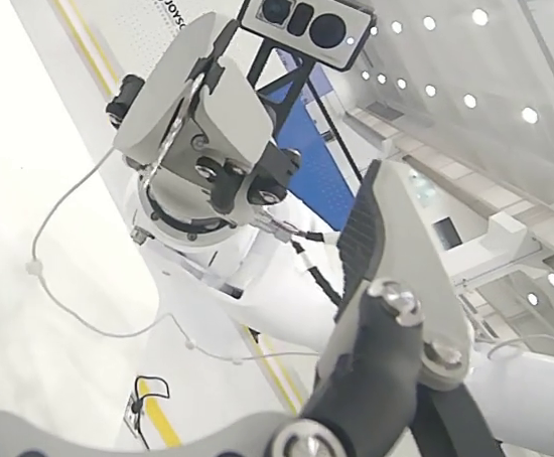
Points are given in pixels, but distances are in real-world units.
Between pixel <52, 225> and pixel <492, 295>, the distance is 823.0 centimeters.
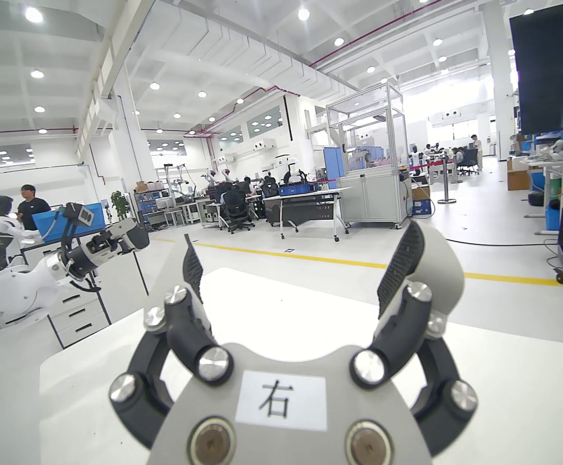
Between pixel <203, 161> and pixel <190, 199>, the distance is 133.9 centimeters.
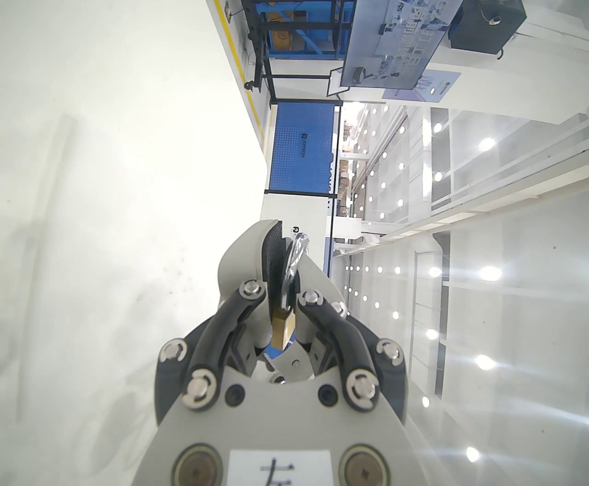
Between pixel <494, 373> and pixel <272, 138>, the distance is 675.2 centimeters.
